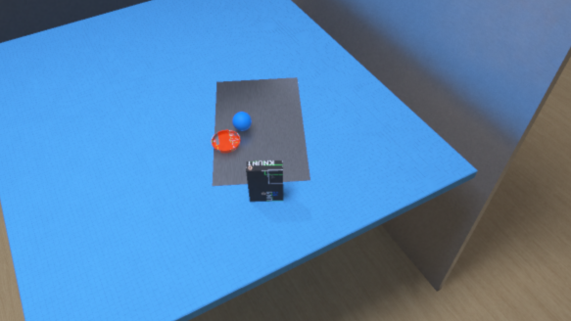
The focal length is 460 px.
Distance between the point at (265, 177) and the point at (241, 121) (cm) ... 23.4
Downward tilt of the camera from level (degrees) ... 48
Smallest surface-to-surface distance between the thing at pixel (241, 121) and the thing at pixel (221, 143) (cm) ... 0.9
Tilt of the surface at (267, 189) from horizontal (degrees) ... 90
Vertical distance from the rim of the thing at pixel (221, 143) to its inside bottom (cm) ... 1.0
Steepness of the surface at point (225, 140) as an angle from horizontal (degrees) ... 0
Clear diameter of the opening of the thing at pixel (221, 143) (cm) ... 6.9
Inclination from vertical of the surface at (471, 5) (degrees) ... 0
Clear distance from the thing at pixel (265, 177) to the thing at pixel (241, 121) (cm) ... 19.0
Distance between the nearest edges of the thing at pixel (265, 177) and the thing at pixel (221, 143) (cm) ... 13.4
